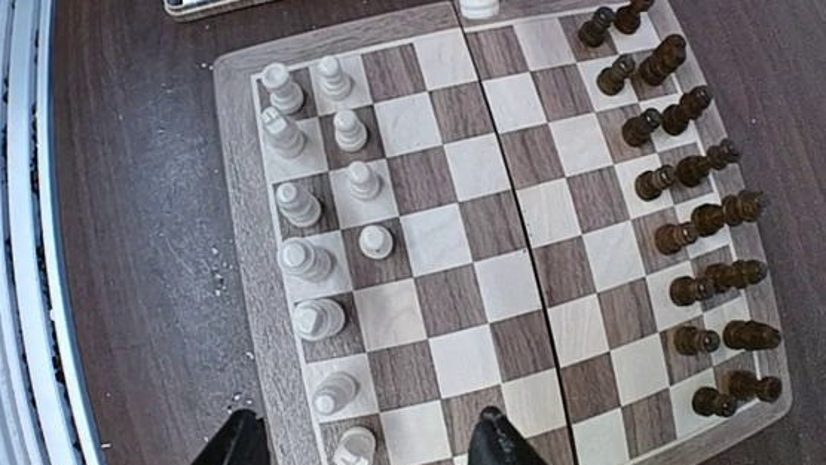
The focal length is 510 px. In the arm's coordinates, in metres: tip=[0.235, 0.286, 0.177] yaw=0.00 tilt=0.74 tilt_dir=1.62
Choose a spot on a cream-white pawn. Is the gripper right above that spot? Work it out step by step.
Cream-white pawn: pixel (348, 128)
Spot straight below the gripper: (381, 373)
Gap right in the image ≈ -0.013 m
Gap up in the image ≈ 0.114 m
Image right, in the arm's axes = (cos(yaw), sin(yaw)) = (cos(0.00), sin(0.00)) = (1.000, 0.000)
Image up, in the arm's axes = (-sin(yaw), cos(yaw)) = (0.000, 1.000)
Move = gap right × image right + gap up × image up = -0.013 × (1.000, 0.000) + 0.114 × (0.000, 1.000) = (-0.013, 0.114) m
New position = tip + move = (0.235, 0.286) + (-0.013, 0.114) = (0.222, 0.400) m
Distance to move = √((-0.013)² + 0.114²) = 0.115 m
Lined up (within 0.02 m)? 0.115 ≥ 0.02, so no
